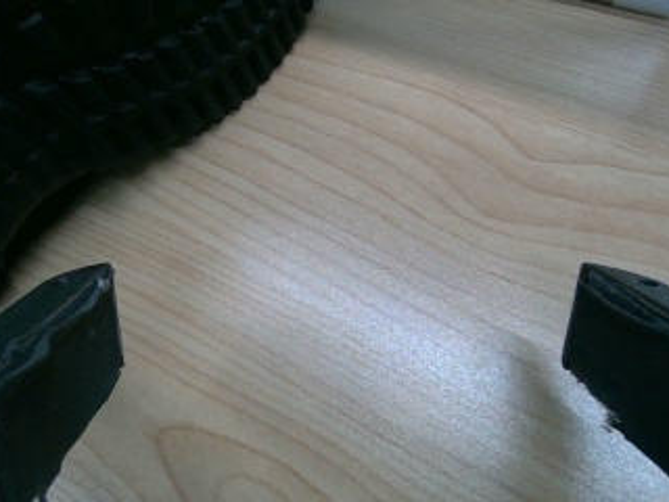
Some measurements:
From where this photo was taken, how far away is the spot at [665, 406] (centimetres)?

7.1cm from the camera.

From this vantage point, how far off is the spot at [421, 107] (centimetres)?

I'd say 15.3cm.

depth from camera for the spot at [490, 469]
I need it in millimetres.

About 101mm.

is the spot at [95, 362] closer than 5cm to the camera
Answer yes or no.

no

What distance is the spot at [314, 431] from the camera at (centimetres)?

I'd say 10.7cm.

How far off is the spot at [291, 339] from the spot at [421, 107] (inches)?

3.5in or so.

